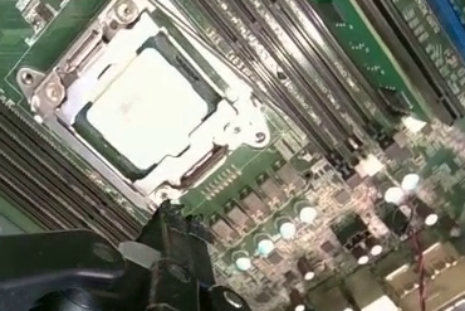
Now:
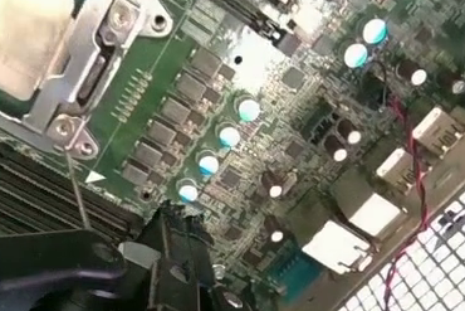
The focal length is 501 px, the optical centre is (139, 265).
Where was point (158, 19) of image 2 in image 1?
[260, 134]
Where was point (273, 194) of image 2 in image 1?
[307, 277]
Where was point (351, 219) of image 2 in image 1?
[361, 308]
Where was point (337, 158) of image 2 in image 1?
[360, 261]
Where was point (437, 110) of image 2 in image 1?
[438, 244]
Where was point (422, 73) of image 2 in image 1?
[434, 217]
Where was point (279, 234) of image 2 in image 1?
[301, 307]
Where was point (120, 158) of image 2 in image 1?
hidden
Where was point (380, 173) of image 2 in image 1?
[388, 278]
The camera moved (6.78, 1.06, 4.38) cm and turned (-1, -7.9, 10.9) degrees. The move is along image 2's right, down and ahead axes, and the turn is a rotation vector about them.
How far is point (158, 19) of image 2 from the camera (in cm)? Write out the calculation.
In image 1: (260, 134)
Lens distortion: small
Corrected for the turn = (260, 134) rotated by (1, 7.9, -10.9) degrees = (307, 91)
Shift in x = 307 − 158 = 149 px
Pixels from centre = 307 − 139 = 168 px
Depth = (focal length × move right − pixels from centre × move ahead) / shift = (501 × 6.78 − 168 × 4.38) / 149 = (3396.78 − 735.84) / 149 = 2660.94 / 149 = 17.9 cm
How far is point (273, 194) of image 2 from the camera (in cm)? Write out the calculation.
In image 1: (307, 277)
Lens distortion: small
Corrected for the turn = (307, 277) rotated by (1, 7.9, -10.9) degrees = (386, 228)
Shift in x = 386 − 273 = 113 px
Pixels from centre = 386 − 139 = 247 px
Depth = (focal length × move right − pixels from centre × move ahead) / shift = (501 × 6.78 − 247 × 4.38) / 113 = (3396.78 − 1081.86) / 113 = 2314.92 / 113 = 20.5 cm
